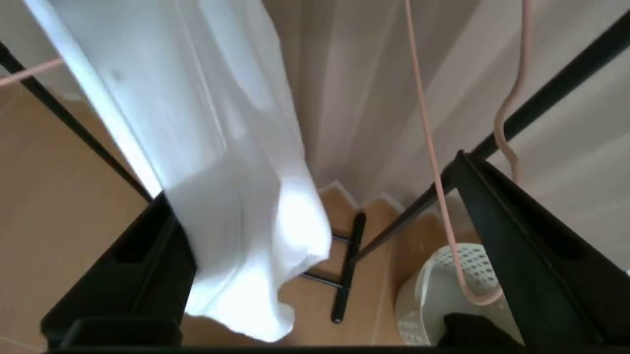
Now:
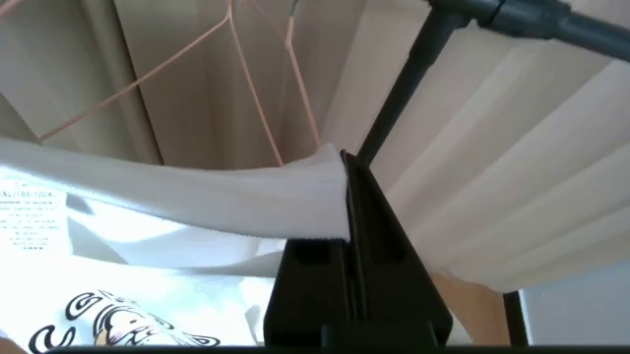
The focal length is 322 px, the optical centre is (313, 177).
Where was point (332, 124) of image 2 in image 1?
[447, 63]
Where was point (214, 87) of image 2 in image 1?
[309, 19]
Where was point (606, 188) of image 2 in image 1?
out of view
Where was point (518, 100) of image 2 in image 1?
out of view
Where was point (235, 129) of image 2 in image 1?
[328, 71]
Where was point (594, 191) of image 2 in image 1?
out of view
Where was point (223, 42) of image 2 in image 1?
out of view
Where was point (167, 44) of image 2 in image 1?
out of view
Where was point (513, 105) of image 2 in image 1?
out of view
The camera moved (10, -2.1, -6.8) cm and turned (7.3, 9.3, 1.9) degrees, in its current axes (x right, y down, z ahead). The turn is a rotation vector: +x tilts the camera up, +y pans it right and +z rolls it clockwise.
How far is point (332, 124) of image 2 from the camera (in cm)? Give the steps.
In image 1: (447, 63)
Lens distortion: small
With the camera's turn undone = (447, 63) rotated by (-7.3, -9.3, -1.9) degrees = (383, 109)
Disparity in x = 383 − 332 = 51 px
Pixels from centre = 383 − 313 = 70 px
Depth = (focal length × move right − pixels from centre × move ahead) ÷ disparity = (322 × 10 − 70 × (-6.8)) ÷ 51 = (3220 − (-476)) ÷ 51 = 3696 ÷ 51 = 72.5 cm
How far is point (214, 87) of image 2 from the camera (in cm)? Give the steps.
In image 1: (309, 19)
Lens distortion: small
With the camera's turn undone = (309, 19) rotated by (-7.3, -9.3, -1.9) degrees = (253, 66)
Disparity in x = 253 − 214 = 39 px
Pixels from centre = 253 − 313 = -60 px
Depth = (focal length × move right − pixels from centre × move ahead) ÷ disparity = (322 × 10 − (-60) × (-6.8)) ÷ 39 = (3220 − 408) ÷ 39 = 2812 ÷ 39 = 72.1 cm
